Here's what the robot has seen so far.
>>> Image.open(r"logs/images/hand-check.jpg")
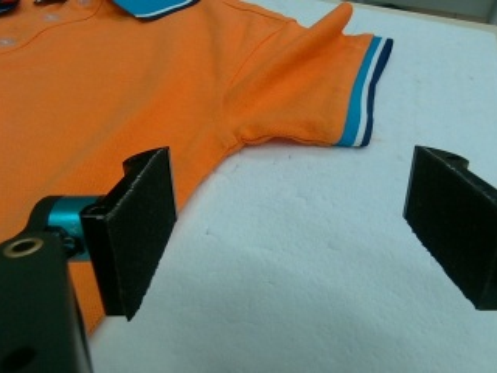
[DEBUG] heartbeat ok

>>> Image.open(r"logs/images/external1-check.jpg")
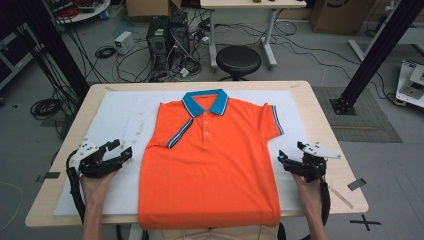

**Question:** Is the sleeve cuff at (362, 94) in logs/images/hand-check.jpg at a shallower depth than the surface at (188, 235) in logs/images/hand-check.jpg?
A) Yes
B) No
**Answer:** B) No

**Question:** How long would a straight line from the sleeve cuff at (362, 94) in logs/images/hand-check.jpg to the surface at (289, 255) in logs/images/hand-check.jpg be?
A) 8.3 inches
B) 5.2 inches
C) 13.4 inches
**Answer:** B) 5.2 inches

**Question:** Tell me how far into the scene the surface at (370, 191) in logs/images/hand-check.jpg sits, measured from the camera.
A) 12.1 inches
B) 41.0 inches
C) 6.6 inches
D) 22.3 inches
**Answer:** C) 6.6 inches

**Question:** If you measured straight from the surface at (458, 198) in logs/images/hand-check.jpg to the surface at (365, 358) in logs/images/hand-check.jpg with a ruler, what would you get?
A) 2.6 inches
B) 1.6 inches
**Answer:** A) 2.6 inches

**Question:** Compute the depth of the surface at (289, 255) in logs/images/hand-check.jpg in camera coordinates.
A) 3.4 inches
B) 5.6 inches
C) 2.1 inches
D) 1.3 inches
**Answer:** B) 5.6 inches

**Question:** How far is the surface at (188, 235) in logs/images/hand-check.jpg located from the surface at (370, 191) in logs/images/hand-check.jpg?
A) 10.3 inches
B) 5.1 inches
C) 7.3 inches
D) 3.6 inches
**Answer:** D) 3.6 inches

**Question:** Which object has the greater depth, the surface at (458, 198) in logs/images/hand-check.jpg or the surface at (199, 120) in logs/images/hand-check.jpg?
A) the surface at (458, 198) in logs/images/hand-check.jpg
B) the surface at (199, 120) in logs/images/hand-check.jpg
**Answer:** B) the surface at (199, 120) in logs/images/hand-check.jpg

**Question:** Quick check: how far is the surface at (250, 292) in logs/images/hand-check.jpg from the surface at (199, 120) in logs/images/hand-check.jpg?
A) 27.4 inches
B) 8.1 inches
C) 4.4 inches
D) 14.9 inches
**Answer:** C) 4.4 inches

